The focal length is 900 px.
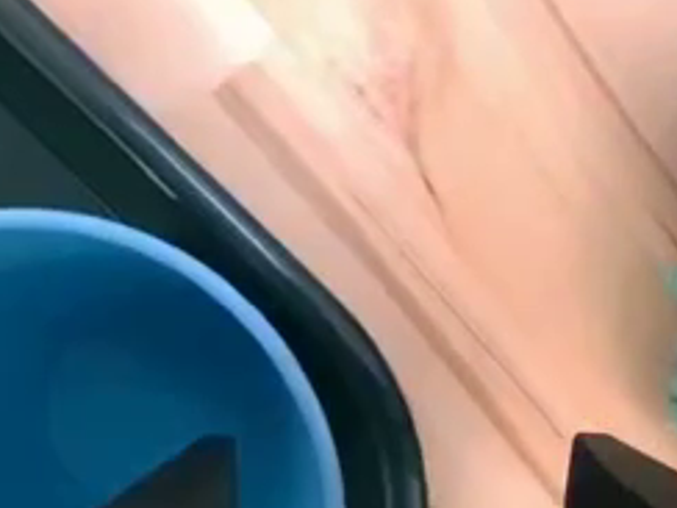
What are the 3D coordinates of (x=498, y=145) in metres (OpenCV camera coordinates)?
(0.038, -0.025, 0.220)

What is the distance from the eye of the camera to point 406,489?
19.4 cm

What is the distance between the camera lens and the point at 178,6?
0.709 feet

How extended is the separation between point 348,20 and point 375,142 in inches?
1.16

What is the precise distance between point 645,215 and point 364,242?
0.07 metres

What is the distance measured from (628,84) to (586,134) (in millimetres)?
16

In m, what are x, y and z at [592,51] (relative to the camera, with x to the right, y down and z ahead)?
(0.061, -0.048, 0.223)

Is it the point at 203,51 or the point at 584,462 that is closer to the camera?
the point at 584,462

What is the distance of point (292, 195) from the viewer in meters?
0.22

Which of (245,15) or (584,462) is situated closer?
(584,462)

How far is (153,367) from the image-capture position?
0.677ft

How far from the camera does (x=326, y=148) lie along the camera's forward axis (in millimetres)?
217

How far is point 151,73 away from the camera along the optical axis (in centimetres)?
21.5

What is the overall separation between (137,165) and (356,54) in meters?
0.06

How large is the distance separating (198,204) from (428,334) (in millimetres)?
63

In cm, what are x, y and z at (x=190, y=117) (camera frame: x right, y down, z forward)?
(-3.5, -3.2, 21.5)

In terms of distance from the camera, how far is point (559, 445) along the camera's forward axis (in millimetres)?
218

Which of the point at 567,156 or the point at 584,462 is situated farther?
the point at 567,156

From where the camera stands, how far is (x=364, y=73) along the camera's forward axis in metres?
0.22

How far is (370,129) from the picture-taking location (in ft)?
0.72
